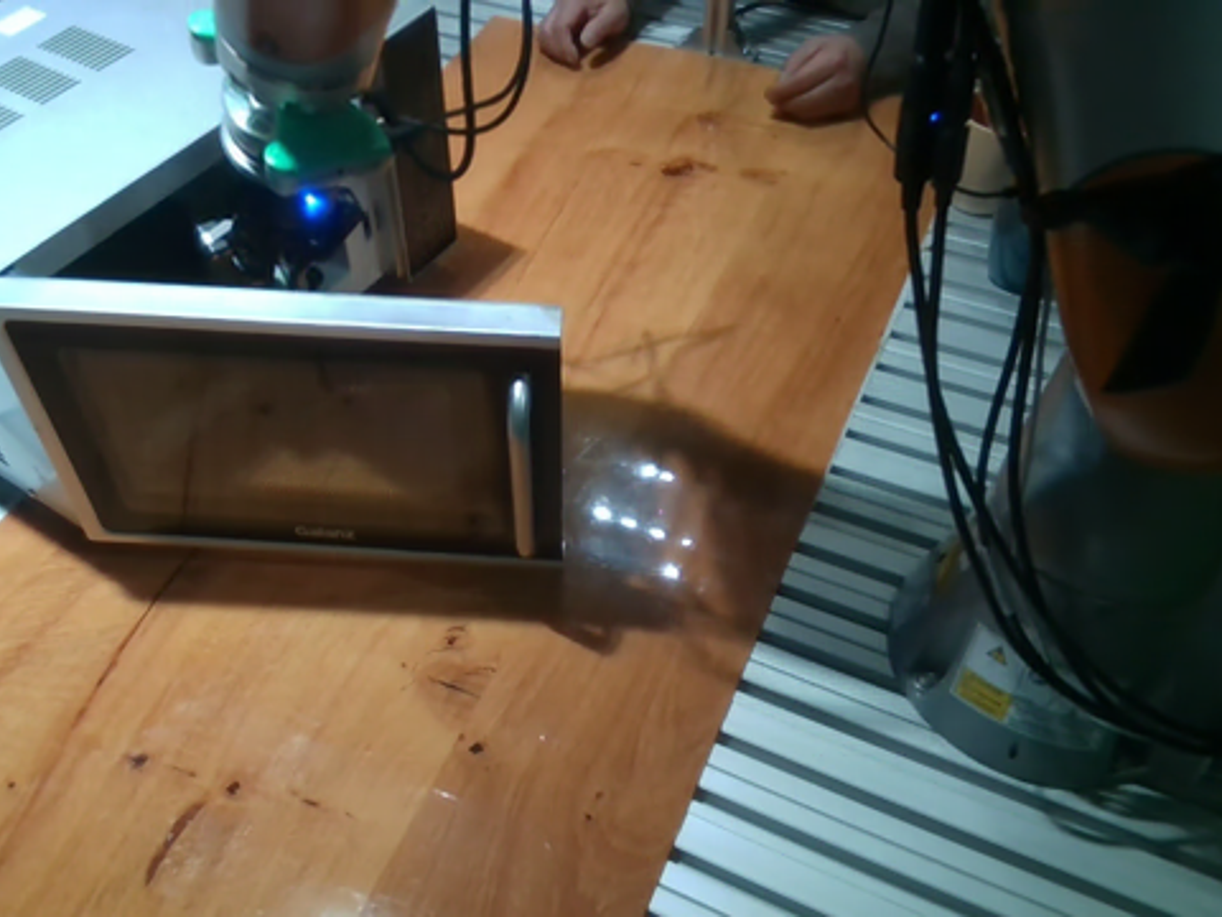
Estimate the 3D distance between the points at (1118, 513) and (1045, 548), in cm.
4.3
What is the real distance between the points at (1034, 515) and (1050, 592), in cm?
4.4
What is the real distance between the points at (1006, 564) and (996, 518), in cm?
2.8
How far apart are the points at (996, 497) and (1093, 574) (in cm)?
7.4
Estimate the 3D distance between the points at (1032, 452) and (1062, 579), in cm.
7.6
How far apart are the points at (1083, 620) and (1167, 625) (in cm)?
4.2
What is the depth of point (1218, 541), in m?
0.64
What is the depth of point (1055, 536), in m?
0.66
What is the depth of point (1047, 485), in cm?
67.1
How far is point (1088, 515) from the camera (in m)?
0.65
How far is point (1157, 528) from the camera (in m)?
0.64
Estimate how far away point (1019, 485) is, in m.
0.69
